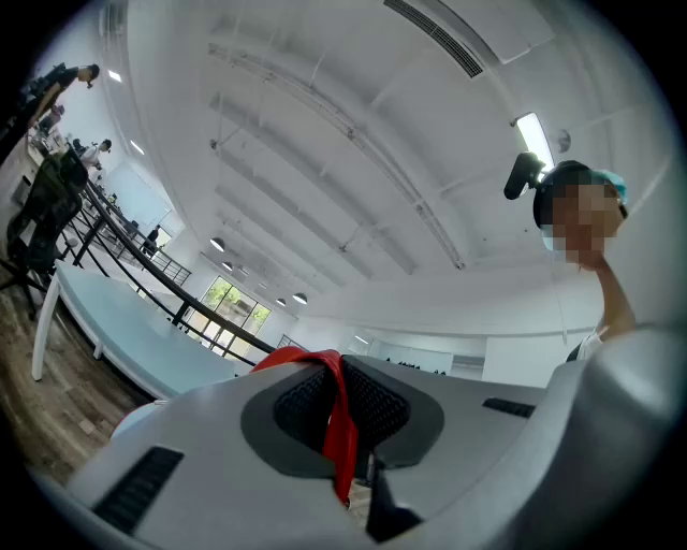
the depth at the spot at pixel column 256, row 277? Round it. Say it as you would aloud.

Eight hundred thirteen centimetres

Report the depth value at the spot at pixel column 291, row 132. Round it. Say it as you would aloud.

Two hundred twenty-eight centimetres

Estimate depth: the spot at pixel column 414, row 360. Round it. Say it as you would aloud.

Four hundred fifty-seven centimetres

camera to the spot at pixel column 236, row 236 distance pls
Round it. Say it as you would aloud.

Six hundred forty-four centimetres

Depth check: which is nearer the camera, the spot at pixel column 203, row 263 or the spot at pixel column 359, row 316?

The spot at pixel column 359, row 316

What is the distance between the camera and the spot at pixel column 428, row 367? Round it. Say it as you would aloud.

Four hundred ten centimetres

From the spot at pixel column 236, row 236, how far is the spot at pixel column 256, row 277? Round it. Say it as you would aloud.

Two hundred fifty-one centimetres

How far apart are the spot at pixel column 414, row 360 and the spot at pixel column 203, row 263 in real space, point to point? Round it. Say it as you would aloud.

One thousand eighty-eight centimetres

